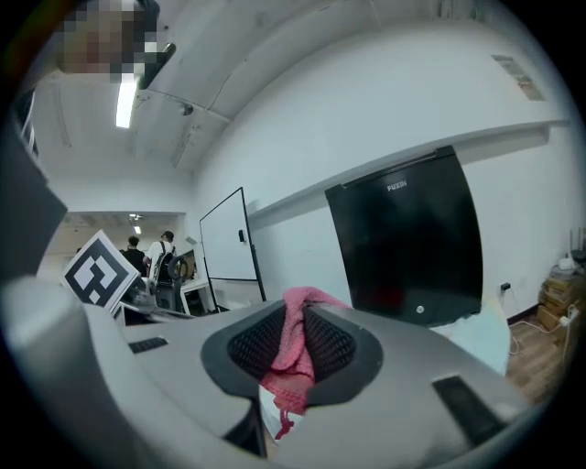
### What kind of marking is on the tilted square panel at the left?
A blocky black-and-white marker pattern

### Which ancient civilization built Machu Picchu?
The Inca

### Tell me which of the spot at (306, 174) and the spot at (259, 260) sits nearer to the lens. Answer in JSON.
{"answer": "spot at (306, 174)"}

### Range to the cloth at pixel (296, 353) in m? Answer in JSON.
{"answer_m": 0.09}

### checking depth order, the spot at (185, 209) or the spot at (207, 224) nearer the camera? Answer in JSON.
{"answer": "spot at (207, 224)"}

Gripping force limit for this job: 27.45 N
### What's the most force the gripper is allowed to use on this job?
The gripping force limit is 27.45 N.

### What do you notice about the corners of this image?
They're dark, from the round fisheye view

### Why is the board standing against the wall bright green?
The board isn't green; its surface is white with a dark frame.

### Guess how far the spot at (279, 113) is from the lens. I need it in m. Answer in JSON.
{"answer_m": 1.13}

